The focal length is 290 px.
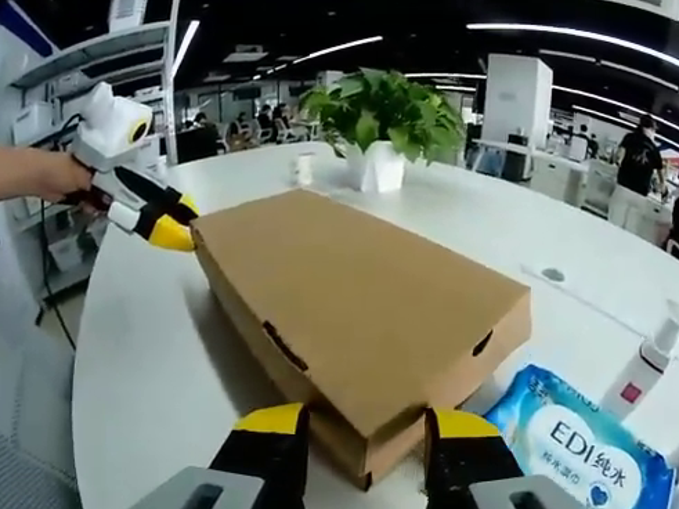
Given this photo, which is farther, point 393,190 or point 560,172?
point 560,172

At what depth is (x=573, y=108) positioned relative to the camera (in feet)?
13.846

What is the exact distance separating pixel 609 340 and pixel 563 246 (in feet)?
0.927

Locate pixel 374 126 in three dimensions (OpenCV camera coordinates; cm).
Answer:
(6.2, -24.8, 52.5)

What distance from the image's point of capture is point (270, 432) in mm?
80

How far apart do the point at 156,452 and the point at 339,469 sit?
137 millimetres

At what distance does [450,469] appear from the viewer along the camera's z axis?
6.0 centimetres

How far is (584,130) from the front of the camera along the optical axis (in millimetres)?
4008

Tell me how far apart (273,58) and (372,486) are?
22.874ft

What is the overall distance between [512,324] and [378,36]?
5840mm

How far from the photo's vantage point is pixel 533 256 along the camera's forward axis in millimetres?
404

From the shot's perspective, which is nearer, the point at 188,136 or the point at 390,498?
the point at 390,498

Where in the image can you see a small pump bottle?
(642, 357)

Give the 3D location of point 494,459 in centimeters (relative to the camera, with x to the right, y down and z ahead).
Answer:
(4.3, 5.9, 6.0)

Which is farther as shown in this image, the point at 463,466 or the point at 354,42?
the point at 354,42

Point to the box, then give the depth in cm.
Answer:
[361, 309], 14.6 cm

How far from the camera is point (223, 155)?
1460 mm

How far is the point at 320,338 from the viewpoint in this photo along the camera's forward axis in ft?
0.421

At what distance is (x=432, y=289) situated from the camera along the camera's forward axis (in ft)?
0.514
